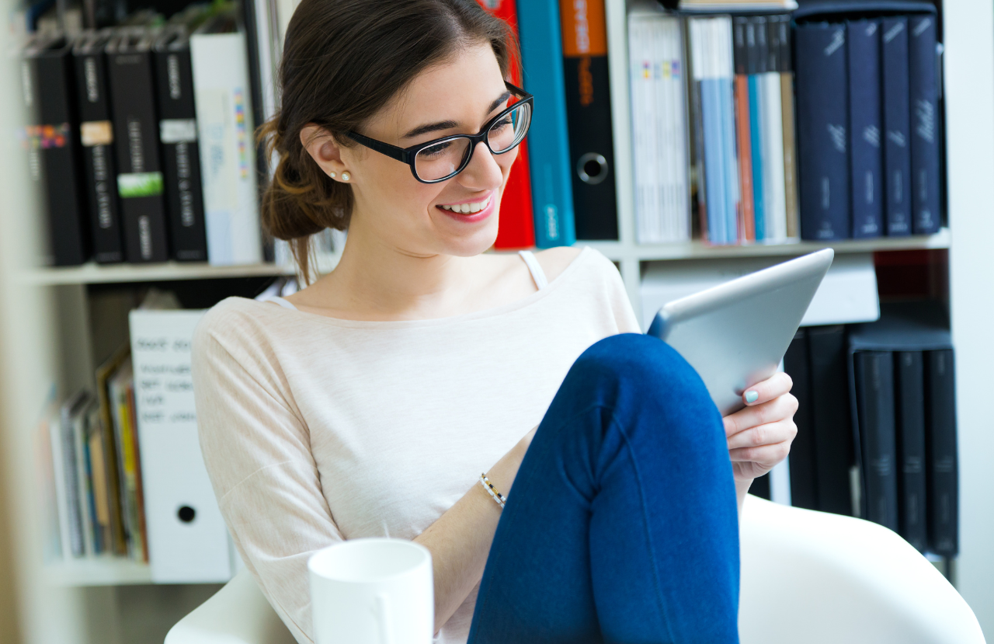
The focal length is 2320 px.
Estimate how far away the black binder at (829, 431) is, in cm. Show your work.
Edges: (826, 326), (836, 513)
Real size ≈ 24.3 cm
Size in the image = √((836 - 826)² + (513 - 326)²) = 187 px
Distance from the camera = focal length × real size / size in the image = 2320 × 24.3 / 187 = 301.5 cm
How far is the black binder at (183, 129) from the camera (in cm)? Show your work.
Edges: (168, 26), (189, 261)
Real size ≈ 30.4 cm
Size in the image = √((189 - 168)² + (261 - 26)²) = 236 px
Distance from the camera = focal length × real size / size in the image = 2320 × 30.4 / 236 = 298.8 cm
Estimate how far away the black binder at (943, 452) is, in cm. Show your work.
Edges: (939, 349), (943, 555)
Real size ≈ 26.4 cm
Size in the image = √((943 - 939)² + (555 - 349)²) = 206 px
Distance from the camera = focal length × real size / size in the image = 2320 × 26.4 / 206 = 297.3 cm
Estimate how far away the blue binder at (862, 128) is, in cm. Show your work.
Edges: (862, 19), (867, 237)
Real size ≈ 27.5 cm
Size in the image = √((867 - 862)² + (237 - 19)²) = 218 px
Distance from the camera = focal length × real size / size in the image = 2320 × 27.5 / 218 = 292.7 cm
